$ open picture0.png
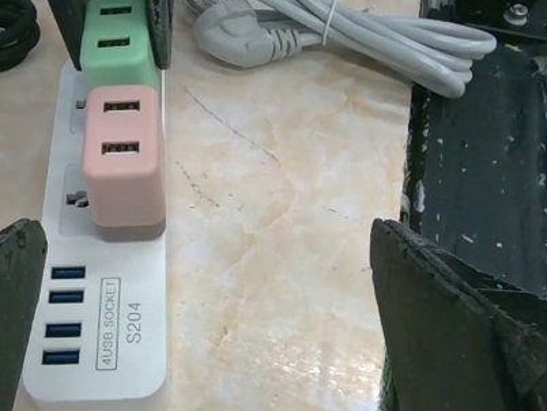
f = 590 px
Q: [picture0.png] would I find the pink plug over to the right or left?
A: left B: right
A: A: left
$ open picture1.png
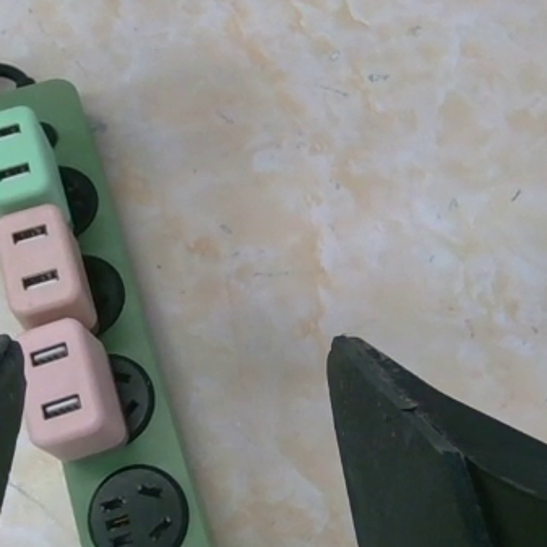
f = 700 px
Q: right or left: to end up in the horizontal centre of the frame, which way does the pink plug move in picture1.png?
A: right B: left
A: A: right
